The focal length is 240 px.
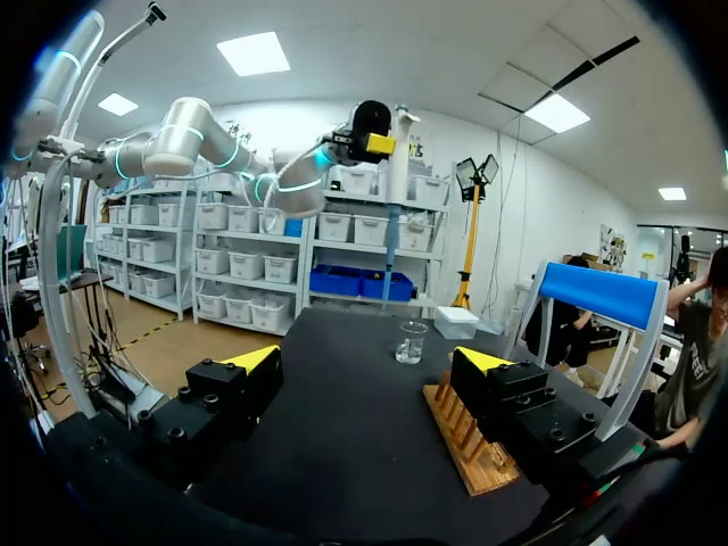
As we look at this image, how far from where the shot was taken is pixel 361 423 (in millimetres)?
298

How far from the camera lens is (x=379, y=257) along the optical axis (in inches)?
98.71

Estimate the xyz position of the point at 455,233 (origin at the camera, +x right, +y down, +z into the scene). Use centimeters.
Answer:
(94.3, -35.7, 247.5)

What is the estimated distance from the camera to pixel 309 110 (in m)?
2.287

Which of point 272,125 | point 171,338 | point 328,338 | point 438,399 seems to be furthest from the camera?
point 272,125

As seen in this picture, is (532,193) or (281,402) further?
(532,193)

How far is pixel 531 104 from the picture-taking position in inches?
63.08

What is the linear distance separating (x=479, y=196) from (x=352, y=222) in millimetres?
1138

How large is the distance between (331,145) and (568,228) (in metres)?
3.690

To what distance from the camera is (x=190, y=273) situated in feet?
7.061

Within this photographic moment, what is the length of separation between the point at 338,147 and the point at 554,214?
3429mm

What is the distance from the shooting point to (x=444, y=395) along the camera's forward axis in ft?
1.122

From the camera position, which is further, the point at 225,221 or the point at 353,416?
the point at 225,221

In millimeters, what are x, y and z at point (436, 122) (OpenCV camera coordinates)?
(785, -1677, 2353)

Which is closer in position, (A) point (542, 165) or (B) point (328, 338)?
(B) point (328, 338)

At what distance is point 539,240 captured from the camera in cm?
256.3

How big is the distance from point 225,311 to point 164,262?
1126 mm

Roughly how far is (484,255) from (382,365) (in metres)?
2.438

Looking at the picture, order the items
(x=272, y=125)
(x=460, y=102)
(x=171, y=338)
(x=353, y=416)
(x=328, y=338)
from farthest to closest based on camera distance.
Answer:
1. (x=272, y=125)
2. (x=460, y=102)
3. (x=171, y=338)
4. (x=328, y=338)
5. (x=353, y=416)

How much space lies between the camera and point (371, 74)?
5.869 feet

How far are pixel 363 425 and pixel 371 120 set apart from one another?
47.9cm

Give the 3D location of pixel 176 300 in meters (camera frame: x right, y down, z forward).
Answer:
(-2.181, 0.390, 2.071)

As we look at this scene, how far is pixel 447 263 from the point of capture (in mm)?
2504
